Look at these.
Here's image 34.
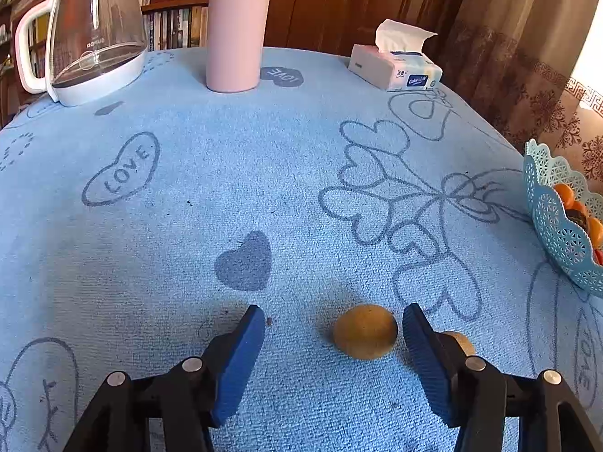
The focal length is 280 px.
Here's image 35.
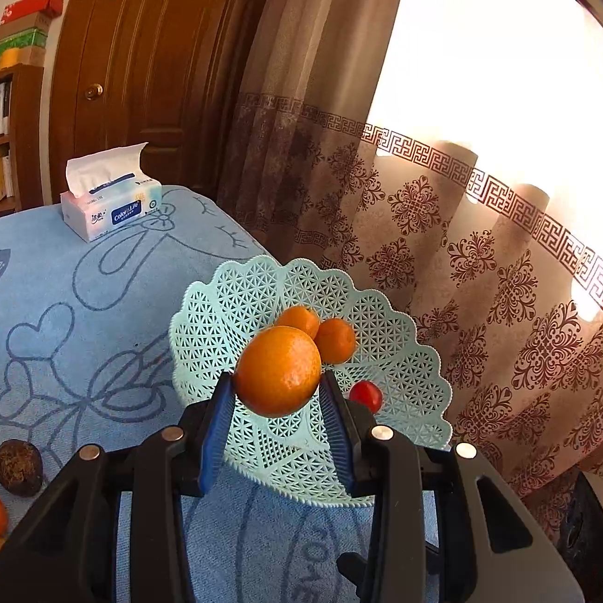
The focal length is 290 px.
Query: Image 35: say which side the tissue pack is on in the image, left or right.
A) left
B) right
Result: A
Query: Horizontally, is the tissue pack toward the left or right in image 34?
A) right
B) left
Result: A
